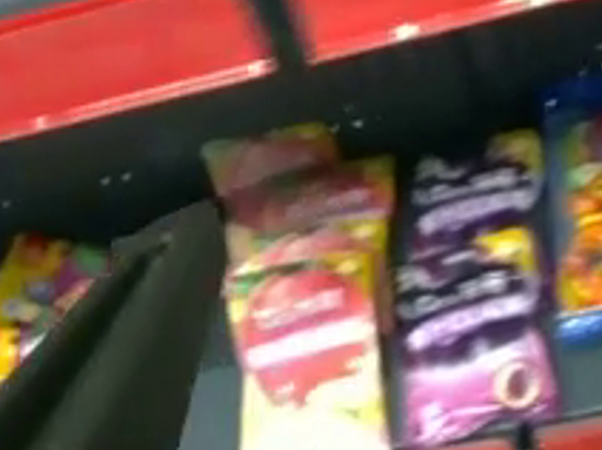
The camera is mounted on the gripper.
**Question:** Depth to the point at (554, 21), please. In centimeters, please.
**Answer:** Looks like 69.8 centimeters.

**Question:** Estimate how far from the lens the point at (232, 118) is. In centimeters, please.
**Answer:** It's 81.5 centimeters away.

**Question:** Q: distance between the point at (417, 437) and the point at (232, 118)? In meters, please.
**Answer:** ~0.320 meters

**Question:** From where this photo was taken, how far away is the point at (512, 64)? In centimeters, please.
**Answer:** I'd estimate 73.1 centimeters.

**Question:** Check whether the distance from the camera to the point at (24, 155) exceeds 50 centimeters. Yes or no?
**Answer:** Yes

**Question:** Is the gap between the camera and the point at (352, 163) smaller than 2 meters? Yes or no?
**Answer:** Yes

